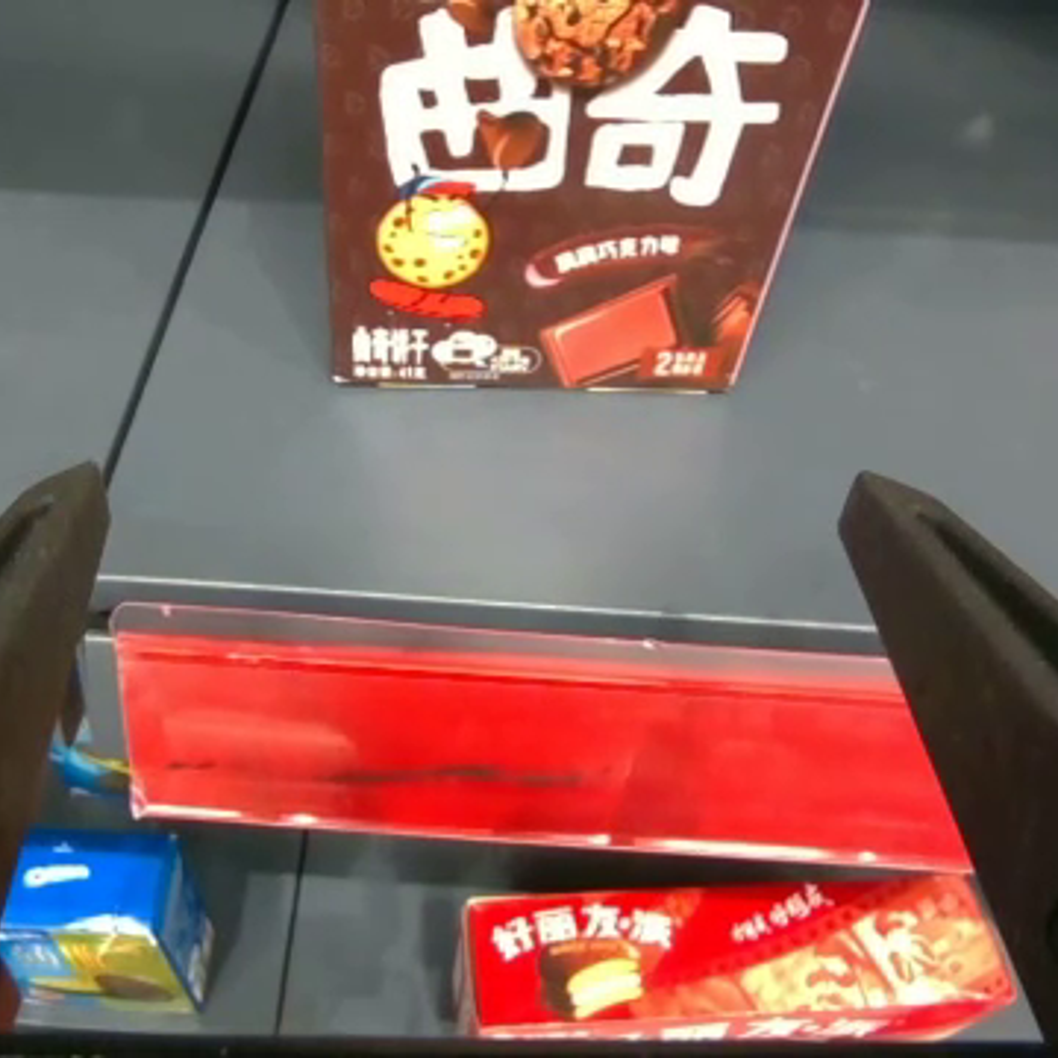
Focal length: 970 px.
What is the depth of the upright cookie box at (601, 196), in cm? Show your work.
Real size: about 8.8 cm
Edge pixels: (324, 196), (800, 196)
Apparent size = 800 - 324 = 476 px
Distance = focal length * real size / apparent size = 970 * 8.8 / 476 = 17.9 cm
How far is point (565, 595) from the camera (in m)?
0.183
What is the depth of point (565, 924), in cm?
43.3
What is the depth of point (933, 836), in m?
0.184
